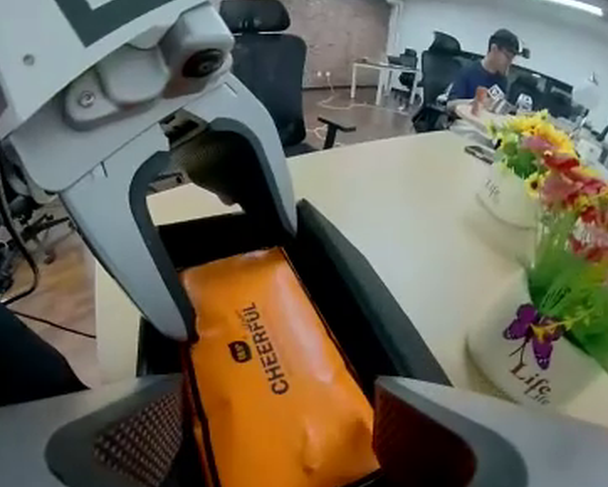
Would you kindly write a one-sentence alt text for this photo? Gripper jaws surround an orange packet in a black container on a pale table, with flower pots and a seated person in the background.
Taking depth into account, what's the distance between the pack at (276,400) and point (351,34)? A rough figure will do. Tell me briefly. The segment joining the pack at (276,400) and point (351,34) has a length of 6.7 m.
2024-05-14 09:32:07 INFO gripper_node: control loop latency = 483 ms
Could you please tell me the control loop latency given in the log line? 483 ms
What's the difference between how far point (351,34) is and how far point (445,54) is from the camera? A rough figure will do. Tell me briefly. The front-to-back separation from point (445,54) back to point (351,34) is 3.0 m.
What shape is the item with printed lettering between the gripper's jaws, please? Roughly rectangular
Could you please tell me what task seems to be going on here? Placing or picking up an orange packet
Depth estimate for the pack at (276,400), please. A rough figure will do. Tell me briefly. Looking through the camera, the pack at (276,400) is about 0.1 m away.
